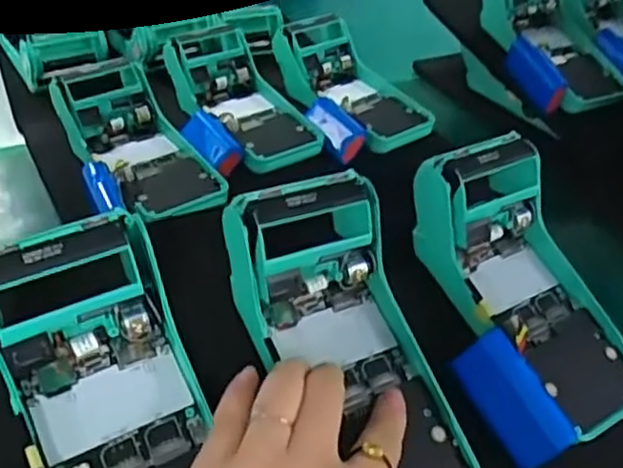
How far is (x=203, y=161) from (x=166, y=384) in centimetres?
27.4

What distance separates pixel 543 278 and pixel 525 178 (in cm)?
6.3

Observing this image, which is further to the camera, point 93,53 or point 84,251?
point 93,53

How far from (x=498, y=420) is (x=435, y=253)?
3.90 inches

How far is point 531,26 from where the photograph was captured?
25.56 inches

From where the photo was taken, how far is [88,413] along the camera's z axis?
0.987 ft

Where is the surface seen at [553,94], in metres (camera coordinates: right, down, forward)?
(0.212, -0.122, 0.576)

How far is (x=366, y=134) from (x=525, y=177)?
0.714 feet

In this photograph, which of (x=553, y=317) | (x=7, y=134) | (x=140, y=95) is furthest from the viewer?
(x=7, y=134)

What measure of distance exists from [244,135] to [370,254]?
27.9cm

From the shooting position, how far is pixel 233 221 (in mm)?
323

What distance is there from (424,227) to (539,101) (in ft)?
0.894

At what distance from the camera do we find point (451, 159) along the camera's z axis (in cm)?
36.7

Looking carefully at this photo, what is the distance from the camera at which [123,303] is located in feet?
0.997

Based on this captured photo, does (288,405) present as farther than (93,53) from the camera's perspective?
No

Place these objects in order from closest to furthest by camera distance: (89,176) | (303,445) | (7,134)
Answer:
(303,445), (89,176), (7,134)

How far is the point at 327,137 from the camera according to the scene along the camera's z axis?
590 millimetres

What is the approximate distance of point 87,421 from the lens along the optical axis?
0.979 feet

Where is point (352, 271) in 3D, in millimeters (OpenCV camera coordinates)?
(22, 20, 345)

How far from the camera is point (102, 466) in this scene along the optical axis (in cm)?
29.0

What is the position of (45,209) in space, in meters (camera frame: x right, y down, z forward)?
(-0.222, -0.020, 0.559)

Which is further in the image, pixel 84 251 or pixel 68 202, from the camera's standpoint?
pixel 68 202

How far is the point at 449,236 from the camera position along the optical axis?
0.370m
